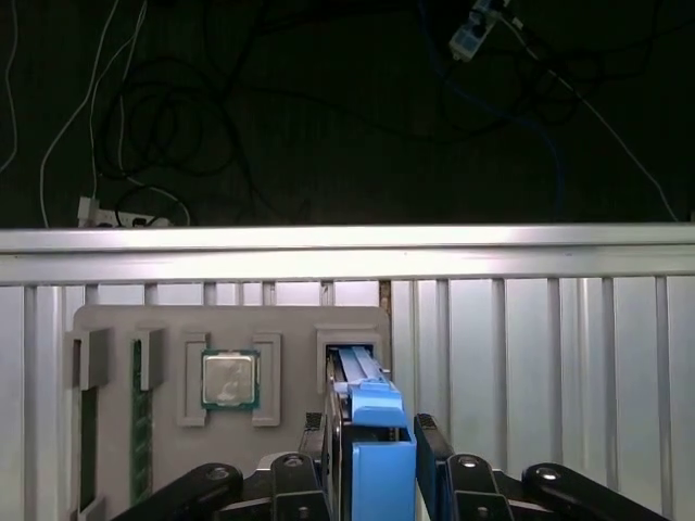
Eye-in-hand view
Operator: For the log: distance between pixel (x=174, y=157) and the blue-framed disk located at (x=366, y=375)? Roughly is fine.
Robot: 1095 mm.
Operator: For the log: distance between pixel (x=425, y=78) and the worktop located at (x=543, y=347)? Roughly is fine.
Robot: 1008 mm.
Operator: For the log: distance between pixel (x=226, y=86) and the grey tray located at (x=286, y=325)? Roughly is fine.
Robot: 1017 mm.
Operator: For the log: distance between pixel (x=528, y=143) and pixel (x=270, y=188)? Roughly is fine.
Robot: 700 mm.
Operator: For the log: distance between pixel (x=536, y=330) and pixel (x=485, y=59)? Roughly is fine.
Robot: 1066 mm.
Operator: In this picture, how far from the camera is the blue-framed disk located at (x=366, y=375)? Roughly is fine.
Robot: 177 mm.
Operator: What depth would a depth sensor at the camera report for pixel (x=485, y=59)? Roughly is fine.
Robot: 1146 mm.
